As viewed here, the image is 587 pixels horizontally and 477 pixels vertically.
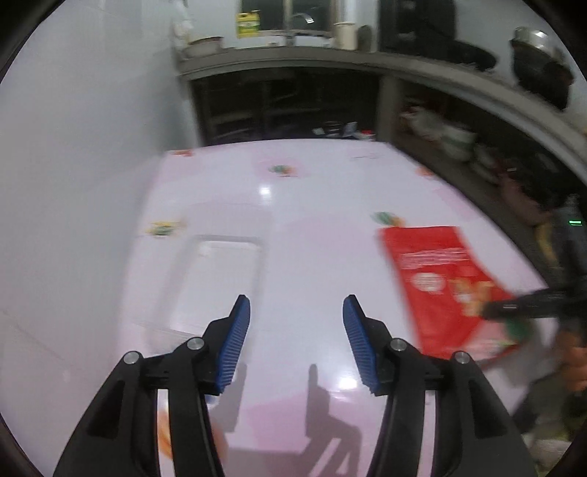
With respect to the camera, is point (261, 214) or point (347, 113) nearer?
point (261, 214)

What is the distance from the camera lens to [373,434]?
0.12m

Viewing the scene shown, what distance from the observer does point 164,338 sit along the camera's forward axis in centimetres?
18.3

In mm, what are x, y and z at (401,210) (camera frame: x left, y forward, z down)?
(-166, 321, -57)

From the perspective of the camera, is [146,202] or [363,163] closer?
[146,202]

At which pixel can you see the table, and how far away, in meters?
(294,206), 0.327 meters

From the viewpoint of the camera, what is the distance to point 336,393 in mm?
153

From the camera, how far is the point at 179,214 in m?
0.32

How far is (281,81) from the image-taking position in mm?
1104

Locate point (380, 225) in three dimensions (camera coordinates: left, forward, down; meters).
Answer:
(-0.118, 0.295, -0.029)

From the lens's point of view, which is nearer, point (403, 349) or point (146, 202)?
point (403, 349)

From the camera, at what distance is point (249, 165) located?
42.6 cm

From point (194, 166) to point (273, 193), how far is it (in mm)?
224

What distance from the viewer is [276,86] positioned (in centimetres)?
113.1

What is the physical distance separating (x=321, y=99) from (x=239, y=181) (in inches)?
47.43

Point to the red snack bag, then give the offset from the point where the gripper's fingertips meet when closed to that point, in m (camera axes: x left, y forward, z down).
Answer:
(437, 286), offset (-0.160, 0.085, 0.010)

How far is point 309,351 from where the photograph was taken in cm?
18.1

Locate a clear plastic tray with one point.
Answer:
(217, 279)

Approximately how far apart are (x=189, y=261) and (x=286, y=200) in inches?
6.63

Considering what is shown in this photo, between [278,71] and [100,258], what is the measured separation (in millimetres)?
1162
